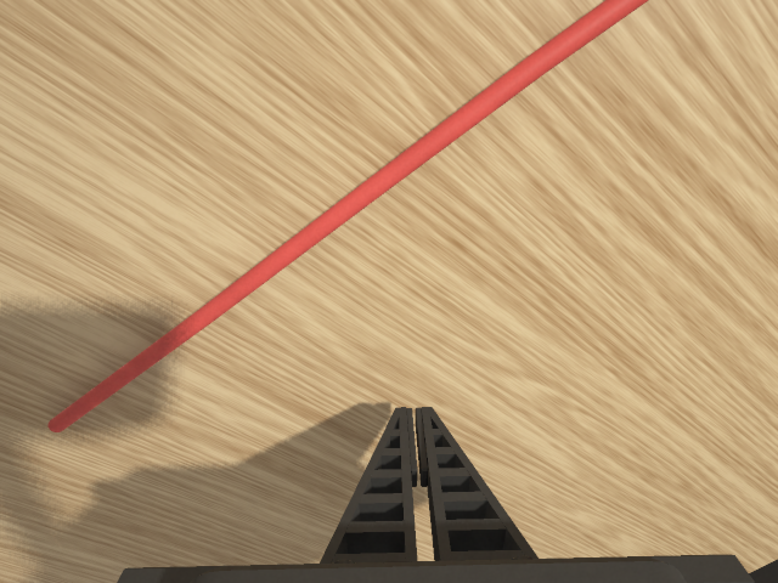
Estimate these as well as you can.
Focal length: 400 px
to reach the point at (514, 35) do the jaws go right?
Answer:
yep
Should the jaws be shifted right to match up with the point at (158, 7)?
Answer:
nope
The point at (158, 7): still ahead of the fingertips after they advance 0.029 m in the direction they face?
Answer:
nope
